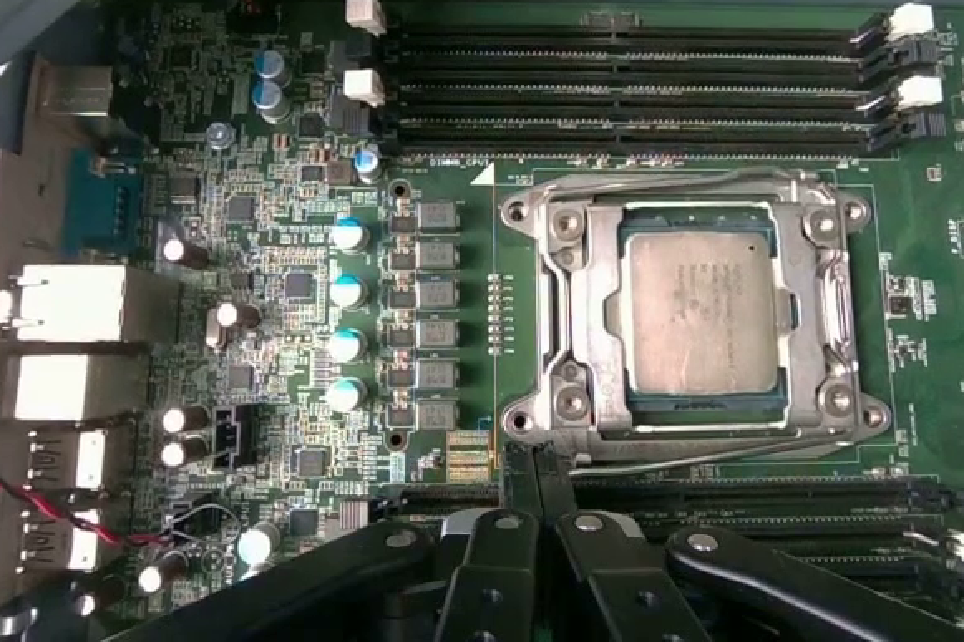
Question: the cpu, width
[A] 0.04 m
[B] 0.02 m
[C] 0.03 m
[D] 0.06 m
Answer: A

